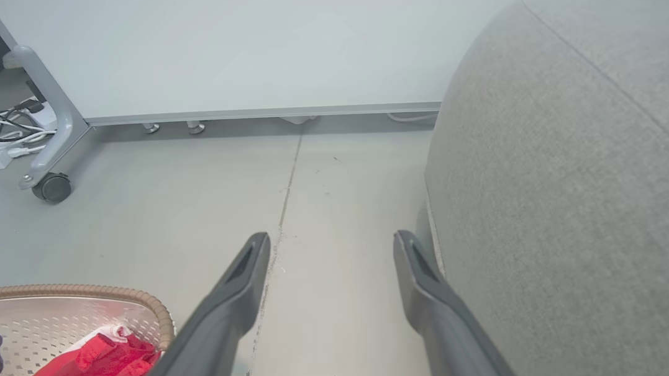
Give an estimate of the distance between pixel (663, 67) and the white board seen at (209, 41). Measure in centimetres. 57 cm
Give an estimate of the distance between pixel (658, 87) and pixel (169, 174). Measure in centimetres. 68 cm
Give an estimate of the distance between pixel (150, 332) and pixel (335, 97). Measure in centimetres. 49 cm
Give an estimate of the distance between pixel (492, 154) and pixel (148, 310). Measure in centimetres. 31 cm
Do you think pixel (658, 87) or pixel (492, 154) is closer to the camera? Pixel (658, 87)
Quick sanity check: the white board seen at (209, 41) more than 35 cm out from the camera? True or false? True
Pixel (335, 97) closer than 40 cm to the lens? True or false? False
